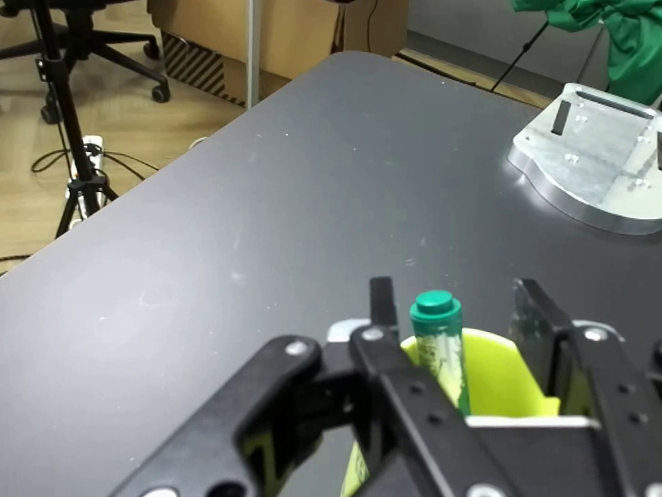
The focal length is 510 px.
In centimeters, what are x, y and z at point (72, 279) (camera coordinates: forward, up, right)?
(33.2, -2.0, -16.3)

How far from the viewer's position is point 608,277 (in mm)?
397

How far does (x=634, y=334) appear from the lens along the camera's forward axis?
13.93 inches

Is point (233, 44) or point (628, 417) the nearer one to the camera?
point (628, 417)

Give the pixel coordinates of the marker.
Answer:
[439, 338]

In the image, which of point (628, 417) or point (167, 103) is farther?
point (167, 103)

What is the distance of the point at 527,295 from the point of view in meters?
0.15

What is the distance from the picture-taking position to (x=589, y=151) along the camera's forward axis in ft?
1.69

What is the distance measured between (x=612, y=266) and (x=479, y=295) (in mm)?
136

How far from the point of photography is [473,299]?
0.36m

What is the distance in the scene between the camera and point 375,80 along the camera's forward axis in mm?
605

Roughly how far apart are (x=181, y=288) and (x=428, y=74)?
0.45 meters

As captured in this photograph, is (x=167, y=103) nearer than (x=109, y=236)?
No

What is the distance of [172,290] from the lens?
33.5 cm

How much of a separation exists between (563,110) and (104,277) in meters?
0.52

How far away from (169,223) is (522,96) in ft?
7.26

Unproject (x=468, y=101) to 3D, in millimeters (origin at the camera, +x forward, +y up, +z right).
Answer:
(600, 177, 166)

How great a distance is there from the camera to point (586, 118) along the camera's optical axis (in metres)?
0.57
